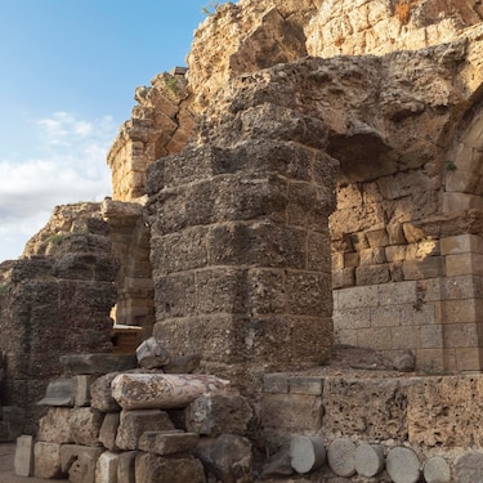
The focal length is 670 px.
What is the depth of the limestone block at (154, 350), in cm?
474.6
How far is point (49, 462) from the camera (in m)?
4.711
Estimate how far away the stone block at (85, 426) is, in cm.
444.1
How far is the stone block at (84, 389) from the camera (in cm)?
460.2
